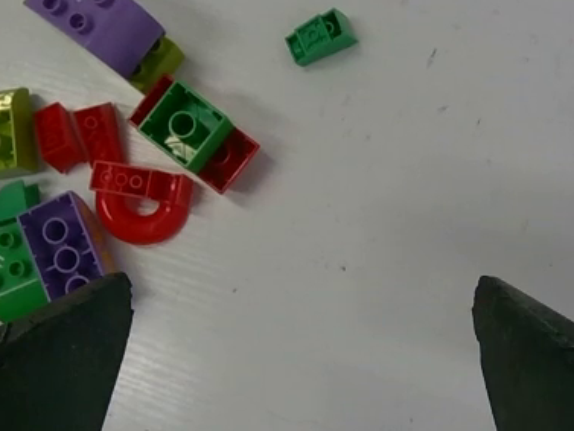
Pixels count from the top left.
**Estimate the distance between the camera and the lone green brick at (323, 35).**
about 12.2 inches

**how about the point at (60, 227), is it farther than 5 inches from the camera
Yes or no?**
yes

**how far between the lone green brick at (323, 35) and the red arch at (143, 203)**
about 5.1 inches

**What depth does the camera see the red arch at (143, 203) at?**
about 12.8 inches

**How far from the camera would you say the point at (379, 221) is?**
about 12.3 inches

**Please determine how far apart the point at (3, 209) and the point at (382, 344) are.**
about 8.3 inches

